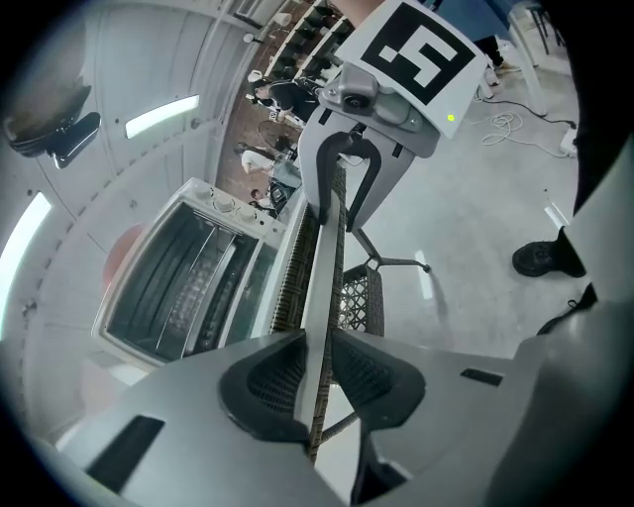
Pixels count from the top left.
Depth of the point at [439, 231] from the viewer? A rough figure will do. 2 feet
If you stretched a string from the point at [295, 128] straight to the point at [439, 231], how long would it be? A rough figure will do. 10 feet
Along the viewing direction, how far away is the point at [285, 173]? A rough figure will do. 6 feet
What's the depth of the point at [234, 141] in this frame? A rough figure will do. 9 feet
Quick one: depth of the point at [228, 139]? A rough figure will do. 9 feet
